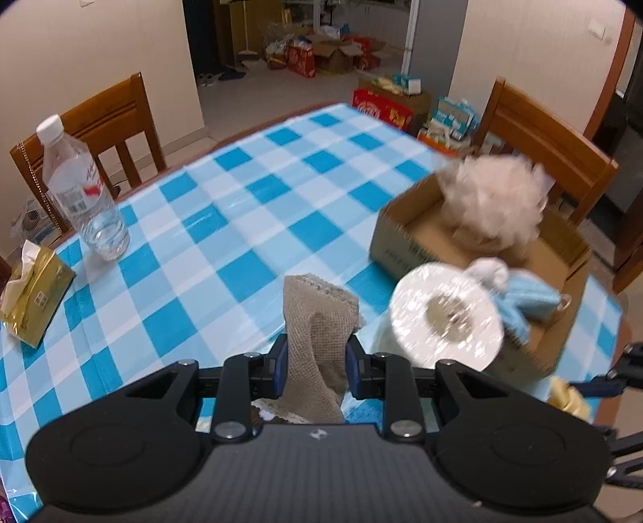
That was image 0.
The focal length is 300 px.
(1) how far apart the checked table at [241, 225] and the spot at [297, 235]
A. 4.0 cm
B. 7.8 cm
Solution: B
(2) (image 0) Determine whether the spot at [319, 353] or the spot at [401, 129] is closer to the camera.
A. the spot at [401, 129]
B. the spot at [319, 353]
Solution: B
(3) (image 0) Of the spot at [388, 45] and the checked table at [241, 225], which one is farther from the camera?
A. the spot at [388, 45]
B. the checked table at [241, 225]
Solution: A
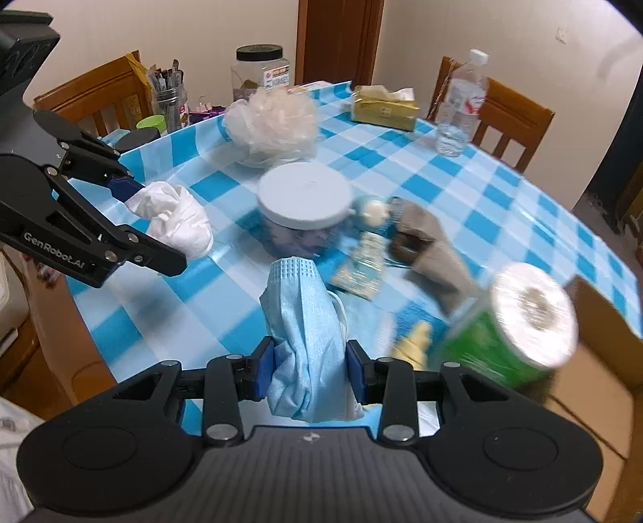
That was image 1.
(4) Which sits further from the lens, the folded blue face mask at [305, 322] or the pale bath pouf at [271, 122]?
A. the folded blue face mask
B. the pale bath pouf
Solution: B
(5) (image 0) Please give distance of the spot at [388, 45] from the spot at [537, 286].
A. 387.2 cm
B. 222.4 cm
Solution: A
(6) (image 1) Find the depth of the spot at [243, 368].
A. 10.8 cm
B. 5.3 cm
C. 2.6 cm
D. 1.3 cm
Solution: A
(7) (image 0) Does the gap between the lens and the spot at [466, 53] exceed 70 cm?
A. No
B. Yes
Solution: B
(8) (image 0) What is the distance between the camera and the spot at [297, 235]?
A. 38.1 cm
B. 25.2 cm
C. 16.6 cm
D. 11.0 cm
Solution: A
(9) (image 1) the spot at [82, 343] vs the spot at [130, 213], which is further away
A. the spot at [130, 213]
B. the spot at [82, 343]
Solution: A
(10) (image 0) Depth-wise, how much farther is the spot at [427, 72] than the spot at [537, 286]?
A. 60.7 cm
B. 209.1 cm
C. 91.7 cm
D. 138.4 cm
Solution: D
